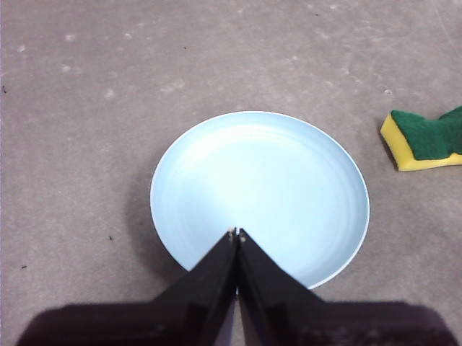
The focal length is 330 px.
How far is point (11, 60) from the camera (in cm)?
44.0
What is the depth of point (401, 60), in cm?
47.7
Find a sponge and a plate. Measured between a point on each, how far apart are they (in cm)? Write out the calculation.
Sponge: at (422, 143), depth ≈ 34.0 cm
Plate: at (265, 173), depth ≈ 34.3 cm
Difference across the image ≈ 16.5 cm
Depth difference = 34.3 - 34.0 = 0.3 cm
Straight-line distance = sqrt(difference across the image^2 + depth difference^2) = sqrt(16.5^2 + 0.3^2) = 16.5 cm
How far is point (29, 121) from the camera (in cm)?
37.8
